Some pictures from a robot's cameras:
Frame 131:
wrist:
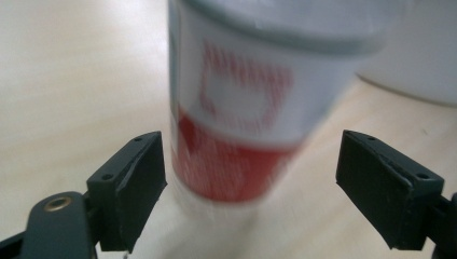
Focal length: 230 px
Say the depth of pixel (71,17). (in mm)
259 millimetres

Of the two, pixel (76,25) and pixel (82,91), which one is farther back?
pixel (76,25)

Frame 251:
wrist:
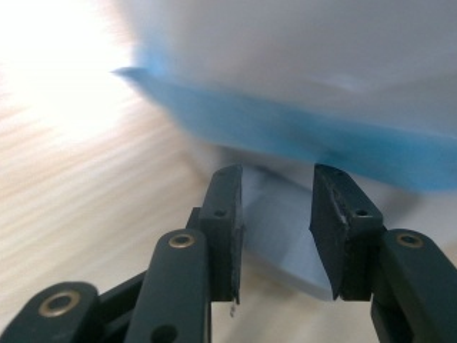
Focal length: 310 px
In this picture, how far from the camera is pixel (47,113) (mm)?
180 millimetres

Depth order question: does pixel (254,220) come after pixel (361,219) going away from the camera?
yes

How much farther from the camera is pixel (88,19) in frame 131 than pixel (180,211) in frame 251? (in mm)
107 millimetres

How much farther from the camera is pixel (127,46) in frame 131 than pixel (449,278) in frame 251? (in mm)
185 millimetres

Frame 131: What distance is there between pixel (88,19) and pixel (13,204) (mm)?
215 millimetres

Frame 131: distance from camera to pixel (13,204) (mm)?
132 millimetres

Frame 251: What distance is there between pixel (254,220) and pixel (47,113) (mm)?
132 millimetres

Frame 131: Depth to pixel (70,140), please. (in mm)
163 millimetres

